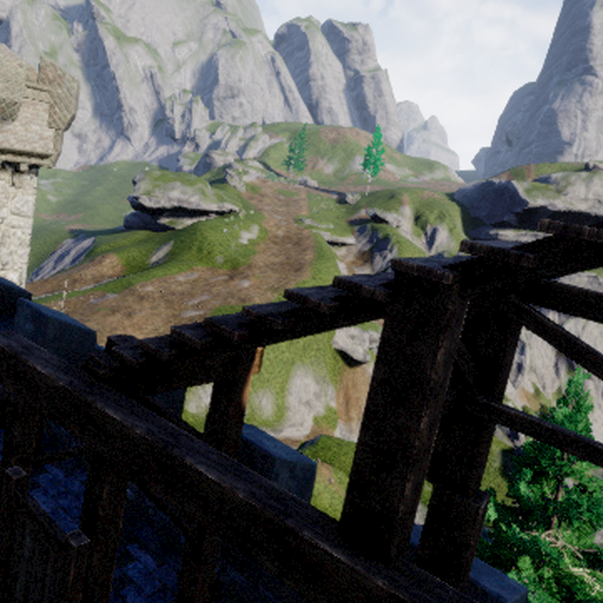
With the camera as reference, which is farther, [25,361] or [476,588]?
[476,588]

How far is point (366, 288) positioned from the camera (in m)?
3.06

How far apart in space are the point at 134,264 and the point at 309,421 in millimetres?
26635

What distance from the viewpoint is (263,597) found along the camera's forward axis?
7.24 meters

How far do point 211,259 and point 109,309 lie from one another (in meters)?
13.9

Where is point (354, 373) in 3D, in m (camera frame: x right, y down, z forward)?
(4.04, 5.47, 43.36)

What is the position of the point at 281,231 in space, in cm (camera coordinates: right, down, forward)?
(-252, -841, 6230)

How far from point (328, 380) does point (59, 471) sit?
33667 millimetres

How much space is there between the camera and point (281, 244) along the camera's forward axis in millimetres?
59323

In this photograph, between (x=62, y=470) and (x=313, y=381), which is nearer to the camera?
(x=62, y=470)

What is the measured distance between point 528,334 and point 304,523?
70.3m

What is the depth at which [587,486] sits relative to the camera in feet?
55.2

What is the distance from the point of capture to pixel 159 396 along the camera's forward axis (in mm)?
9503

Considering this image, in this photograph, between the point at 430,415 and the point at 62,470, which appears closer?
the point at 430,415

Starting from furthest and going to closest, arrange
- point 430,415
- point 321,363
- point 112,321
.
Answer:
point 321,363 > point 112,321 > point 430,415

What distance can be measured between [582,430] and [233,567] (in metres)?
12.2

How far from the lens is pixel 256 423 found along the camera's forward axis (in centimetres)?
3758

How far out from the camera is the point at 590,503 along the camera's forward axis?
598 inches

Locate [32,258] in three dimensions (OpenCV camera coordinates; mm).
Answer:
(-36992, -6028, 70459)

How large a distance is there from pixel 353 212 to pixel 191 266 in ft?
106

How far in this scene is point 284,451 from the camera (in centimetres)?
798

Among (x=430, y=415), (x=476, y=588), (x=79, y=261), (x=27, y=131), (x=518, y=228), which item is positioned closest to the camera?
(x=430, y=415)

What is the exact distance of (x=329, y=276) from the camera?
52.6 meters
